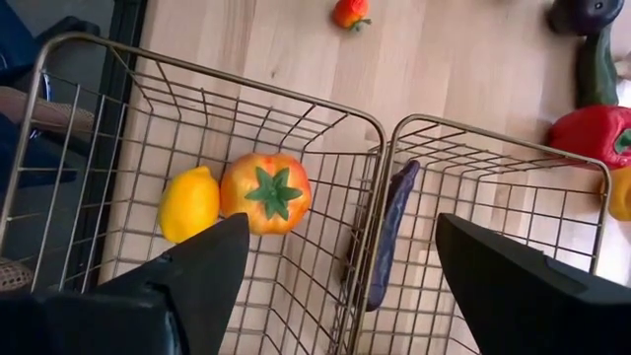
Two claims: the eggplant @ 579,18 is to the left of the tomato @ 266,188, or the eggplant is to the right of the tomato @ 266,188, from the camera's view. Which direction appears in the true claim: right or left?
right
Swinging the camera left or right: which one points it more at the eggplant?
right
